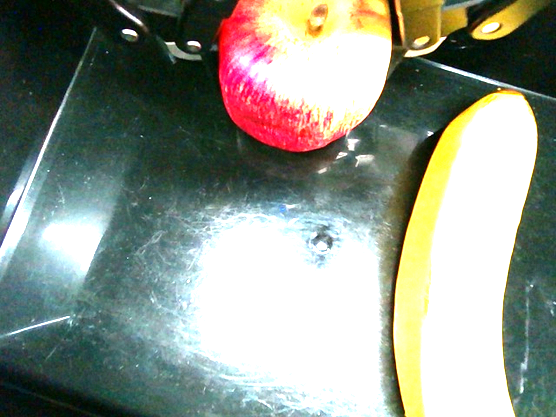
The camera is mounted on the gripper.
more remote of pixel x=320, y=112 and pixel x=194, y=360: Pixel x=194, y=360
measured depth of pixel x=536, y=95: 177 millimetres
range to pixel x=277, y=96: 116 millimetres
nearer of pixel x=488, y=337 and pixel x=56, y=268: Pixel x=488, y=337
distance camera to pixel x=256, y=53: 111 millimetres
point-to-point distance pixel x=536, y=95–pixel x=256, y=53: 160 millimetres
